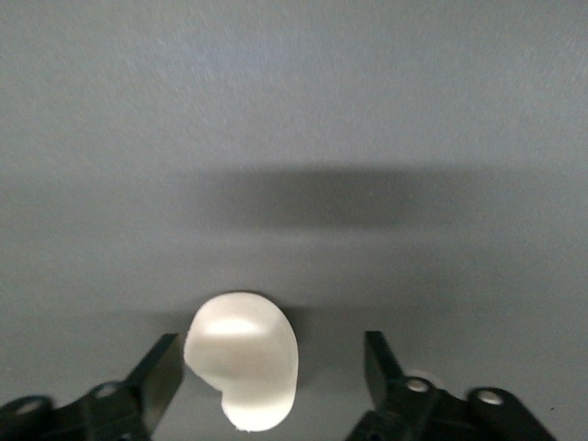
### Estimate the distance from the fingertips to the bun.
17mm

